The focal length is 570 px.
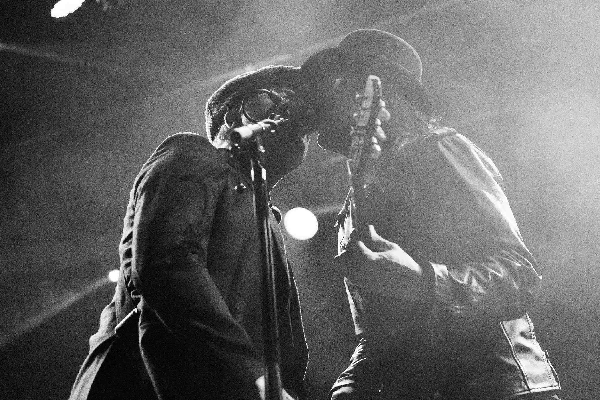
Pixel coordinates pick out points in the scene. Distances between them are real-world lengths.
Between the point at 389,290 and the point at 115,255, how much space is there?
5.97 metres

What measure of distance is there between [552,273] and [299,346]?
4680 mm

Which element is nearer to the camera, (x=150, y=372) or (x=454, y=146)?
(x=150, y=372)

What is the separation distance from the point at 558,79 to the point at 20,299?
6998mm

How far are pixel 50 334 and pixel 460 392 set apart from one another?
6.35m

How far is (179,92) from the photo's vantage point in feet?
21.7

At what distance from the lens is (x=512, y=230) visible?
2.34 meters

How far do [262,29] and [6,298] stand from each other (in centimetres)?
479

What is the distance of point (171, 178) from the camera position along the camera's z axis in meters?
2.20

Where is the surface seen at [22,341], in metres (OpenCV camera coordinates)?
(-3.50, 1.78, 7.25)

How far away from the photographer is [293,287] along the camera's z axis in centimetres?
260

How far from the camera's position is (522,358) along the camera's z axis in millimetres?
2286

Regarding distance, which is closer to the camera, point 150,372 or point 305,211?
point 150,372

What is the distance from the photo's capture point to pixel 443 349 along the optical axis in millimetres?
2359

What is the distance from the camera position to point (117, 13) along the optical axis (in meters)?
5.91

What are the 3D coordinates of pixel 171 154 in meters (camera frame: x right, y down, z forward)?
(-0.52, -0.18, 2.32)

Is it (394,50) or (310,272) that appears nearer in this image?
(394,50)

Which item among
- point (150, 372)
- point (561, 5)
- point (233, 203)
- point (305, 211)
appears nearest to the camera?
point (150, 372)

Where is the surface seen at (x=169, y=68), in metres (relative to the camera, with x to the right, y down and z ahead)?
(-1.49, -1.49, 6.53)

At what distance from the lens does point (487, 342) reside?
7.54 ft

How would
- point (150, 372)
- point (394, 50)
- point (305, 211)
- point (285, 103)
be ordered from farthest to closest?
point (305, 211) > point (394, 50) > point (285, 103) > point (150, 372)

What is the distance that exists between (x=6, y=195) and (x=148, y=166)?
237 inches

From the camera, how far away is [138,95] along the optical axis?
671 centimetres
